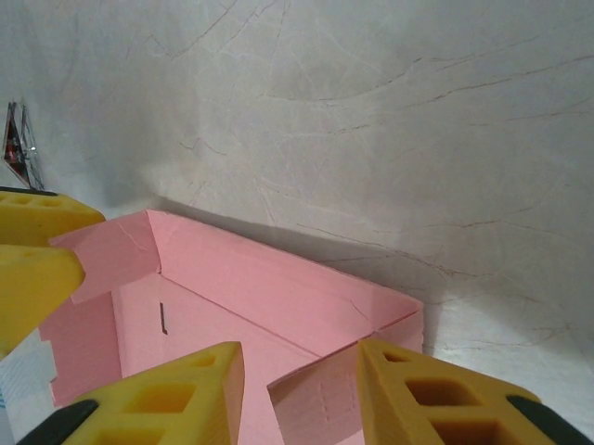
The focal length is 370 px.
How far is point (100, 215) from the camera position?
180 millimetres

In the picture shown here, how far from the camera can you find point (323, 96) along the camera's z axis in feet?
0.381

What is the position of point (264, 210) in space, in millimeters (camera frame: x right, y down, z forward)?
(-11, -5, 143)

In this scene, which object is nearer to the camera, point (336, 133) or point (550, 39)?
point (550, 39)

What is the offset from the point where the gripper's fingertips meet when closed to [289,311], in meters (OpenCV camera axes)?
(-0.003, -0.001, 0.050)

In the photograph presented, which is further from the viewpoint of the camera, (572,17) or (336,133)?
(336,133)

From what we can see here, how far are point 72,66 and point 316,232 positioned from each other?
19.5cm

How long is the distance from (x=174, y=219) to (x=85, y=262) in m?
0.046

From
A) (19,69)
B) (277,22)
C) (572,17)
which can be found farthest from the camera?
(19,69)

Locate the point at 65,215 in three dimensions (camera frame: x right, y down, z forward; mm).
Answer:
(-108, -4, 172)

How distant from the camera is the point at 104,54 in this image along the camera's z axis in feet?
0.638

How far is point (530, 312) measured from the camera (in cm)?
9.1

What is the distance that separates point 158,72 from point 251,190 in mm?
77

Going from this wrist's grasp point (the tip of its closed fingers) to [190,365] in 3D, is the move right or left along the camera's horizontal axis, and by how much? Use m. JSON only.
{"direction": "left", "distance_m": 0.023}

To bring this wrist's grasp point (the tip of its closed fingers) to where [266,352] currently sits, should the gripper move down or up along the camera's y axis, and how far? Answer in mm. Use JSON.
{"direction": "down", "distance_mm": 21}

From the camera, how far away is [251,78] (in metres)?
0.133

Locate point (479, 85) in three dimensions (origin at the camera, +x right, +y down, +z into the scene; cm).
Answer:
(4.6, -3.4, 8.9)

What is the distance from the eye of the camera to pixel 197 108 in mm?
156

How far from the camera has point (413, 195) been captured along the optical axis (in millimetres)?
104

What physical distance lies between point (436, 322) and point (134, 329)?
0.656ft

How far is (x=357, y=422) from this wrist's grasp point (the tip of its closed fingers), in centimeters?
2.6

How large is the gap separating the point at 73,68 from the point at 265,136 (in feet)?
0.530

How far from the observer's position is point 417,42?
96 mm

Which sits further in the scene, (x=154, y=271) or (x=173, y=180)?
(x=154, y=271)

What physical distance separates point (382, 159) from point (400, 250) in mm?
28

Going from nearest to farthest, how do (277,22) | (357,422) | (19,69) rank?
(357,422) → (277,22) → (19,69)

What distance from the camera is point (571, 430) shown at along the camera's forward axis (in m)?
0.053
